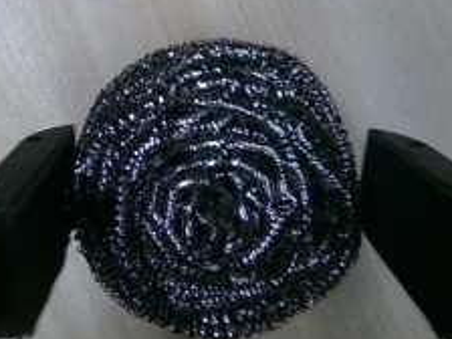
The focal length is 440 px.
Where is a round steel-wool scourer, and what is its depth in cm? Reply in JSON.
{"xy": [214, 170], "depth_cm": 7.7}
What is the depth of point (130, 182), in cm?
8.1
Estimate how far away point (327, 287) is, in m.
0.083
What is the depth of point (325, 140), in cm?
7.8
